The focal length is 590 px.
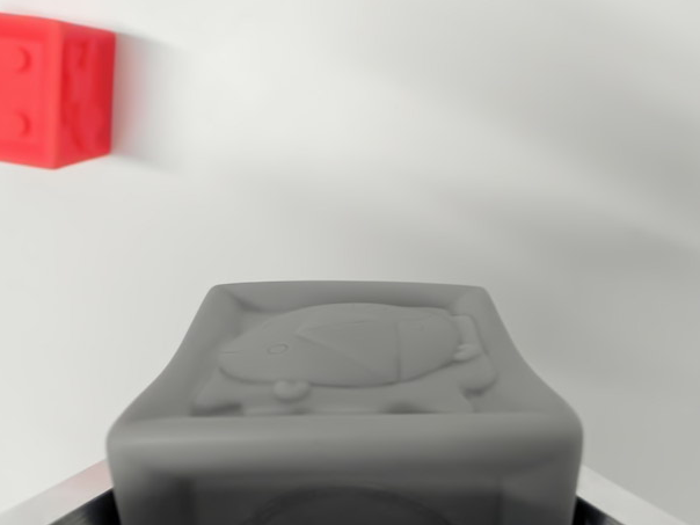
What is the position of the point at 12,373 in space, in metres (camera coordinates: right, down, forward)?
(-0.174, 0.057, 0.305)

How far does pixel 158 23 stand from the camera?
0.858ft

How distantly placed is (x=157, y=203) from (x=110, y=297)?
0.054 meters

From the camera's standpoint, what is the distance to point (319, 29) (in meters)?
0.261

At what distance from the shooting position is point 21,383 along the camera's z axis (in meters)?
0.307

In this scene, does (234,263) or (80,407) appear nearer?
(234,263)

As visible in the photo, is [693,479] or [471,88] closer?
[471,88]

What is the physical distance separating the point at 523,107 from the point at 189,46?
0.152 meters

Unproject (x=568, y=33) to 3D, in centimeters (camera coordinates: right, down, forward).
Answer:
(9.6, -10.1, 26.1)

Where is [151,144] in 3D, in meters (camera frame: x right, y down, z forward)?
(-0.092, -0.055, 0.275)

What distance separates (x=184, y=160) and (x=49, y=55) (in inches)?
2.87

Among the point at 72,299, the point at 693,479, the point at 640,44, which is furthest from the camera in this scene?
the point at 693,479

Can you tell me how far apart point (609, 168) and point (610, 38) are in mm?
57

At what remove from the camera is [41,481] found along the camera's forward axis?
0.321m

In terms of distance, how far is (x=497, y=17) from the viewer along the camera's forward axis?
0.851 feet

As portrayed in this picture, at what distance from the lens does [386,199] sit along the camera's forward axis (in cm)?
28.0

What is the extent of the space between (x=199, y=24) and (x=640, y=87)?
0.198 metres

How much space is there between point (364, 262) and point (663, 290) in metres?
0.148

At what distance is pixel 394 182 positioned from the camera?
27.8 centimetres

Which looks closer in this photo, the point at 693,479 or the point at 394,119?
the point at 394,119

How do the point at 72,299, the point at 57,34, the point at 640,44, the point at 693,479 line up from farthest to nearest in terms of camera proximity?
the point at 693,479, the point at 72,299, the point at 640,44, the point at 57,34

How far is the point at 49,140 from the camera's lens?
22.5 cm

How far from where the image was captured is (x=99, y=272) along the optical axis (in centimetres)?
29.1
